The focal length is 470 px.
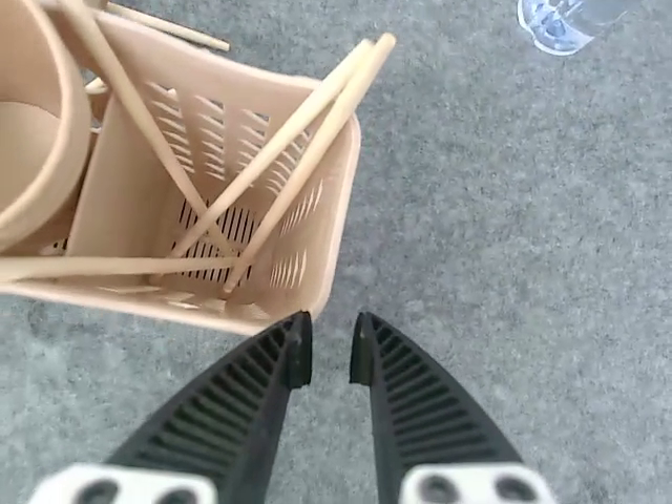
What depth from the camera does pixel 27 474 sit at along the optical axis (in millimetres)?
249

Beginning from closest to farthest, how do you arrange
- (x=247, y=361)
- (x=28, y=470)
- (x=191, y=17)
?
1. (x=247, y=361)
2. (x=28, y=470)
3. (x=191, y=17)

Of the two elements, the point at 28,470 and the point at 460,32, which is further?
the point at 460,32

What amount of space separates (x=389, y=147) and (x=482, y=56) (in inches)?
3.99

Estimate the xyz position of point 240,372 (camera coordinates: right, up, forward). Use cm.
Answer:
(-2.3, -2.6, 10.5)

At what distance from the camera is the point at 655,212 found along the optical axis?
1.145 feet

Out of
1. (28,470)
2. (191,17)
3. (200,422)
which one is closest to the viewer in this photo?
(200,422)

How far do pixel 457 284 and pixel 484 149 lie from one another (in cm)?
9.7

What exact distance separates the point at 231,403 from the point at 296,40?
279 mm

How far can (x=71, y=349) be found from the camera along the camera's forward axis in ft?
0.857

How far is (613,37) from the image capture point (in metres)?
0.369

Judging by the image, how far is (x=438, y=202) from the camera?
12.44 inches

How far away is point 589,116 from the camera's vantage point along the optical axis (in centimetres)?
35.0

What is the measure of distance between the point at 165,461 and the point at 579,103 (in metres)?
0.366

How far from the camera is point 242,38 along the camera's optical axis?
1.010 ft

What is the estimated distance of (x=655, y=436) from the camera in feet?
1.050

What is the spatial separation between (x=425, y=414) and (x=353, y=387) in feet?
0.646

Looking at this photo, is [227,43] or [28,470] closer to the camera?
[28,470]

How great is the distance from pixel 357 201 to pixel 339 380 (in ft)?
0.370

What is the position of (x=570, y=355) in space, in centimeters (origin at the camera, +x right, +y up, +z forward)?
(15.0, -6.8, 31.6)

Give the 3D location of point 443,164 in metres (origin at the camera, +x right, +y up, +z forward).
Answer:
(0.067, 0.060, 0.321)

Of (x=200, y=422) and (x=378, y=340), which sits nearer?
(x=200, y=422)

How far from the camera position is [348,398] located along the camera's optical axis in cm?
28.4
